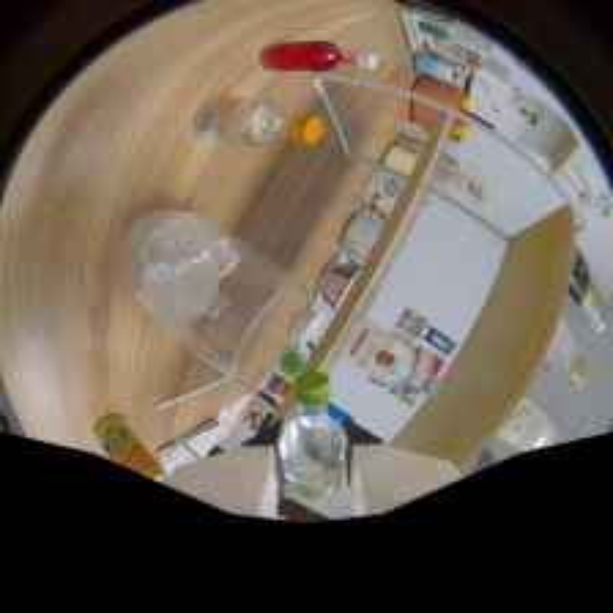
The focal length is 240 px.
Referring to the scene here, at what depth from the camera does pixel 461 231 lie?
1646mm

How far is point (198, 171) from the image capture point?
0.526ft

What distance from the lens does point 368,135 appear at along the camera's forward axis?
37.5 cm

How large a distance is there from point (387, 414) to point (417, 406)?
285 mm

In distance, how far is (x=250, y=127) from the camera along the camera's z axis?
112mm

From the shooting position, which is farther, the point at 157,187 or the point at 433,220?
the point at 433,220

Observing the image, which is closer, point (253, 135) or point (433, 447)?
point (253, 135)

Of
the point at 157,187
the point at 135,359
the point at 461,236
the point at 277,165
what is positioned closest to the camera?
the point at 157,187

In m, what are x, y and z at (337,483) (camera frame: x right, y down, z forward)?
(0.018, 0.098, 0.107)

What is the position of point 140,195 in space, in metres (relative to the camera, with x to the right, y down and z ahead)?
(-0.121, -0.082, 0.128)

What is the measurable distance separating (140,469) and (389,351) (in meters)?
0.272

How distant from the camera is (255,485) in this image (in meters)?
0.065

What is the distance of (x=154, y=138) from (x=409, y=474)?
233mm

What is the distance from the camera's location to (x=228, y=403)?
524 mm

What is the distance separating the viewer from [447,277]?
1720 millimetres

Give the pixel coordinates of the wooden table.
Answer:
(124,151)

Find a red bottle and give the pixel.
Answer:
(307, 58)

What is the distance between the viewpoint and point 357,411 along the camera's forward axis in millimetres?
2019

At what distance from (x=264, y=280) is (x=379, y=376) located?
0.434 feet
